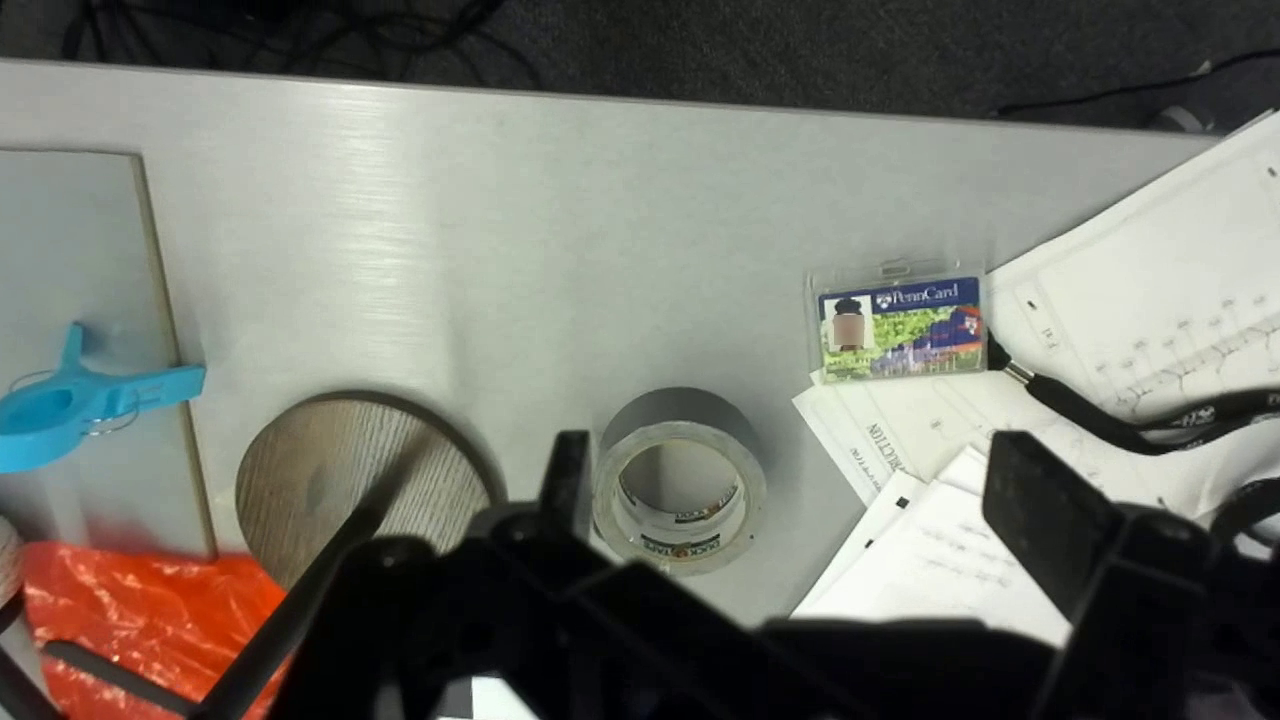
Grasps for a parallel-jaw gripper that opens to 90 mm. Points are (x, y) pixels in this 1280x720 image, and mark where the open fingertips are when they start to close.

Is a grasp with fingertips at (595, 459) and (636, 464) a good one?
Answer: Yes

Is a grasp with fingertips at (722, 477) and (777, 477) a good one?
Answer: Yes

